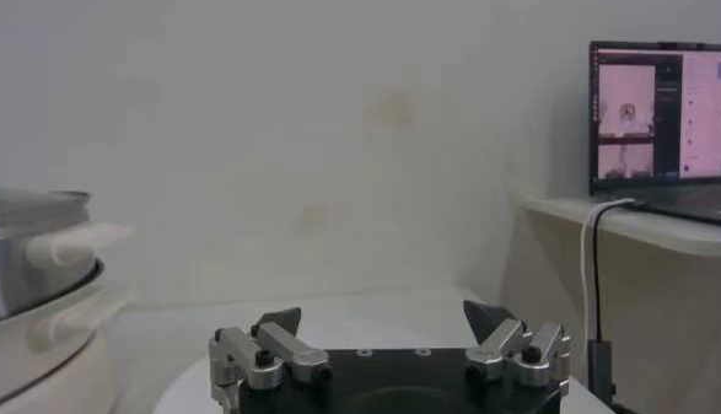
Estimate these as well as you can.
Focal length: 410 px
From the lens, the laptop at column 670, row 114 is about 72.6cm away.
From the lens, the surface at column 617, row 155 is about 70.9cm away.
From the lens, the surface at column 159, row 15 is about 62.2cm away.
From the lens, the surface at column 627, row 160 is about 71.2cm away.
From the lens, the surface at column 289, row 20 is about 65.6cm away.
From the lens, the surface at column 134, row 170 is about 65.5cm away.
